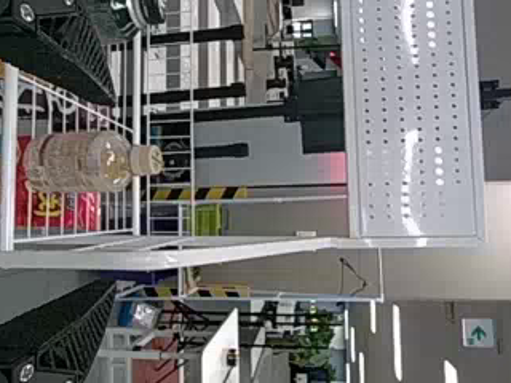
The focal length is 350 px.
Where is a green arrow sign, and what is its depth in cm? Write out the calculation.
Position in the image: (479, 332)
Endpoints: (479, 318), (479, 347)
Apparent size = 347 - 318 = 29 px
True size ~ 21.6 cm
Depth = focal length * true size / apparent size = 350 * 21.6 / 29 = 260.7 cm
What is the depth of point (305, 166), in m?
2.226
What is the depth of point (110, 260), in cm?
29.3
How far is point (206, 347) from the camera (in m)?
1.264
